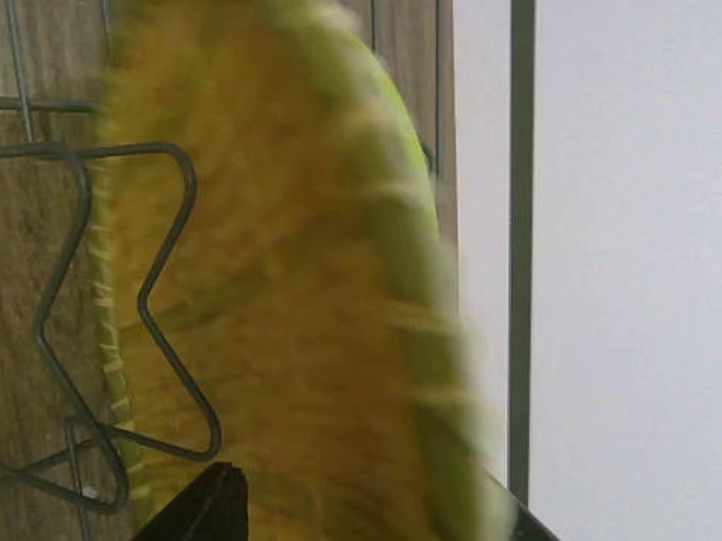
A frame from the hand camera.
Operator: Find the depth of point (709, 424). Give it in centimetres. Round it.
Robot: 39
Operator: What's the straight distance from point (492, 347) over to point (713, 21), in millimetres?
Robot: 259
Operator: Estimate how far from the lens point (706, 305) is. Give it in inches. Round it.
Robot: 15
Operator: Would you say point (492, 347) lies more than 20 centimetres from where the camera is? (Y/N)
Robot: Y.
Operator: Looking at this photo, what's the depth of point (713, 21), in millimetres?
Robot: 355
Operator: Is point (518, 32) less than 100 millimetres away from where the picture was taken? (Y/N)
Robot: N.
